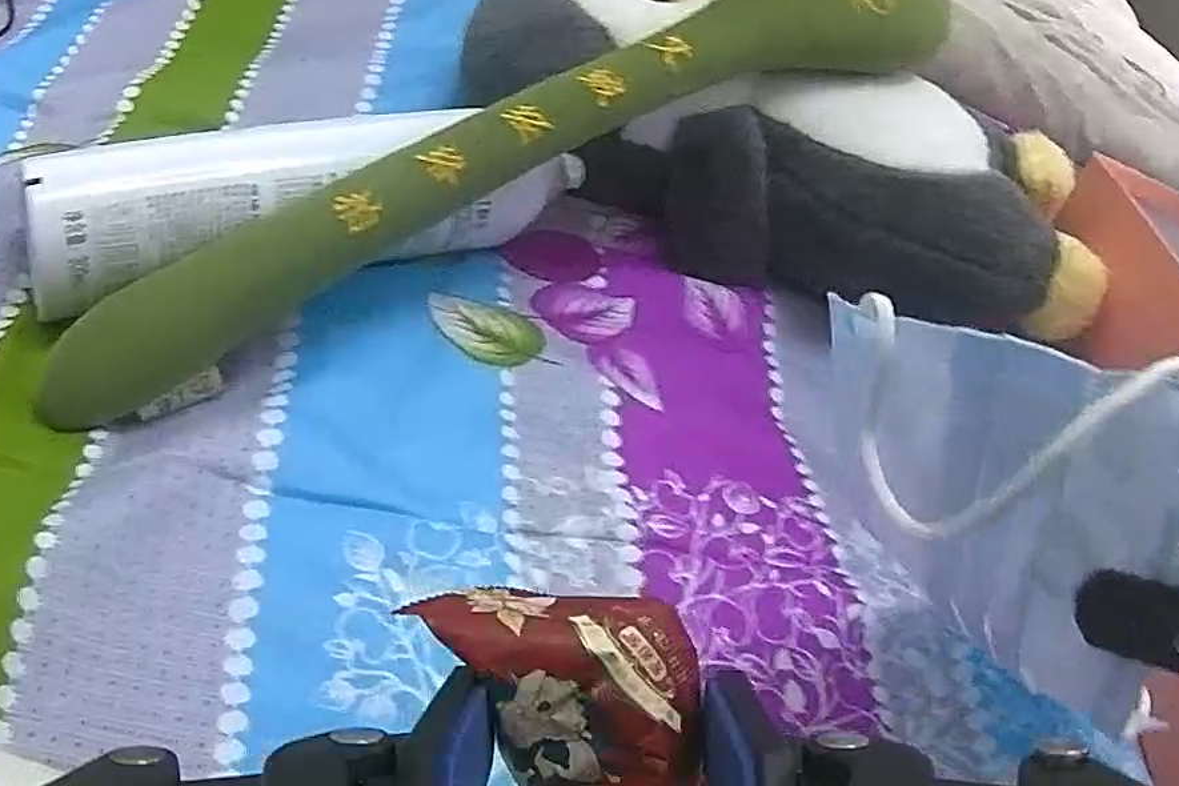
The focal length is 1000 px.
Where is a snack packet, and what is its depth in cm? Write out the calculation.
Position in the image: (602, 729)
Edges: (515, 774), (696, 652)
Apparent size = sqrt((696 - 515)^2 + (774 - 652)^2) = 218 px
Real size ≈ 3.4 cm
Depth = focal length * real size / apparent size = 1000 * 3.4 / 218 = 15.6 cm
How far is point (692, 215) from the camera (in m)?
0.426
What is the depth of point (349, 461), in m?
0.312
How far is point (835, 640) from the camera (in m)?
0.319
